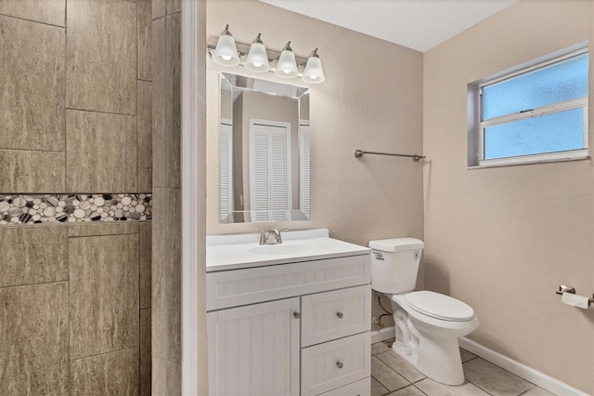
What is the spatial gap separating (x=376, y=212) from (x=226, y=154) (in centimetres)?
121

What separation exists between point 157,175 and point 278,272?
2.27 ft

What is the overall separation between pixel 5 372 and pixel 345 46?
2.43 metres

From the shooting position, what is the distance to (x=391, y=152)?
7.48ft

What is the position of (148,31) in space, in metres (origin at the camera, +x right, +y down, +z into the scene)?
(-0.59, -0.66, 1.13)

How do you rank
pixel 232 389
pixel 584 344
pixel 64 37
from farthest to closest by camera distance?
pixel 584 344
pixel 232 389
pixel 64 37

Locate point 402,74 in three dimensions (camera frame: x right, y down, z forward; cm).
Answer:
(86, -101, 234)

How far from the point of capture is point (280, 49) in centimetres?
187

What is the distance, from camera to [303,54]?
6.38ft

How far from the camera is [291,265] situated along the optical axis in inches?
53.2

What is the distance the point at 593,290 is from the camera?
150cm

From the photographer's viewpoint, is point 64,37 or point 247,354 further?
point 247,354

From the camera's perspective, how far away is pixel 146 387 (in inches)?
44.4

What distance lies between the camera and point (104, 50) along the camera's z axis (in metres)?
1.07

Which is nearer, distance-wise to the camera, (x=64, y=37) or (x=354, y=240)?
(x=64, y=37)

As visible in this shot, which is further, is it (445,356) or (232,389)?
(445,356)

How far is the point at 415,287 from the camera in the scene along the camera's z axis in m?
2.30

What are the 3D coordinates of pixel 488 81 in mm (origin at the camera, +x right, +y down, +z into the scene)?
(1390, -845, 2070)

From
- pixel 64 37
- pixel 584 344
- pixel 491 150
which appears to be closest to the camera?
pixel 64 37

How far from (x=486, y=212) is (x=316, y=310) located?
145cm

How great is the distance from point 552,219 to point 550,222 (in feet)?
0.06

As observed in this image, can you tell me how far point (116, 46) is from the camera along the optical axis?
108cm

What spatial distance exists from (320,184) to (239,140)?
623 millimetres
